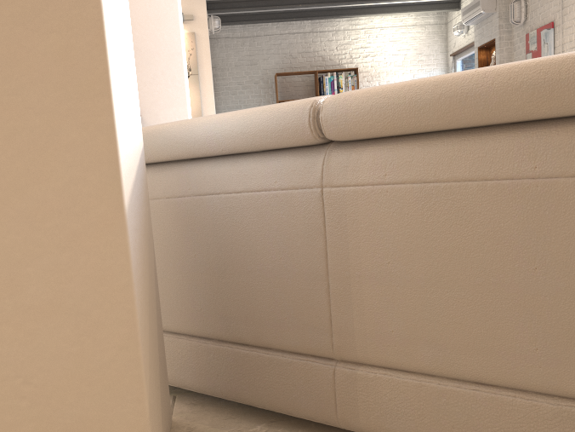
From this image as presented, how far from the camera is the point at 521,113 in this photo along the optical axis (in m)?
1.20

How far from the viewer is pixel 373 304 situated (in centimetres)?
144

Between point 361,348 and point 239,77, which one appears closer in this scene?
point 361,348

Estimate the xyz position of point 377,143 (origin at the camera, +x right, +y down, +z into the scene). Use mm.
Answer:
(170, -134, 1440)

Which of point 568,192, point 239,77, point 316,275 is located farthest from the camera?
point 239,77

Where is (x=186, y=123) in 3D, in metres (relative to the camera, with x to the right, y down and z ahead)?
(-0.24, -0.22, 1.81)

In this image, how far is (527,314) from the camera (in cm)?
122

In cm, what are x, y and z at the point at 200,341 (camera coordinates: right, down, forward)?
(-22, 32, 186)

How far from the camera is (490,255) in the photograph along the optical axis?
126cm

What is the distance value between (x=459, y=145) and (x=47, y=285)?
2.53ft

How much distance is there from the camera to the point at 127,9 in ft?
5.61

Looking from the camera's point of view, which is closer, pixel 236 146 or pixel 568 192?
pixel 568 192

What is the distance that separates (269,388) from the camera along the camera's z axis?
1.68m

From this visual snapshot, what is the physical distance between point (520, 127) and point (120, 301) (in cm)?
75

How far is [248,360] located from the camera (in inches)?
68.0

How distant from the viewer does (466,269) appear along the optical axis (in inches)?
50.8

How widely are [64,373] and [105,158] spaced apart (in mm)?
402

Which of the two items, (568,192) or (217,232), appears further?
(217,232)

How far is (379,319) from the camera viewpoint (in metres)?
1.44

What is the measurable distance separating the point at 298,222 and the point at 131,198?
1.15 ft

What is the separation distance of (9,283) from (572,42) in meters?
8.16

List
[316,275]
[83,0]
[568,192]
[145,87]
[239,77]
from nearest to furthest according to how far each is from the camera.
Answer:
[568,192], [83,0], [316,275], [145,87], [239,77]

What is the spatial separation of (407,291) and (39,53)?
0.78 metres
